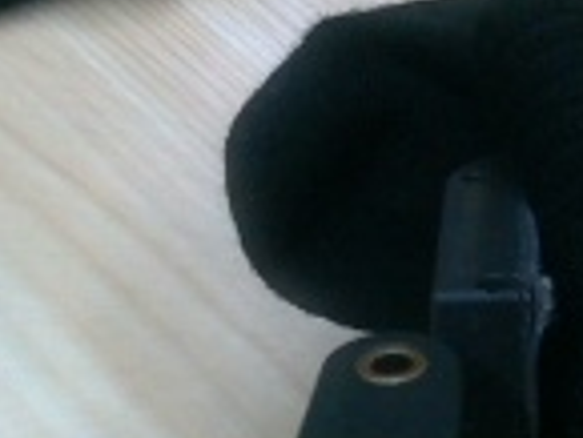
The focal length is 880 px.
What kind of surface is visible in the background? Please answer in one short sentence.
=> It is a pale surface with a wood-grain look.
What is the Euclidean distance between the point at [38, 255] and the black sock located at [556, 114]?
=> 0.105 m.
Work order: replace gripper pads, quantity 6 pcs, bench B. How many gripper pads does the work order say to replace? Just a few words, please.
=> 6 pcs
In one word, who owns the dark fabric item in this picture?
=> Unknown
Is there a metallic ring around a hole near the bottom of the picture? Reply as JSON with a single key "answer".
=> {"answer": "yes"}
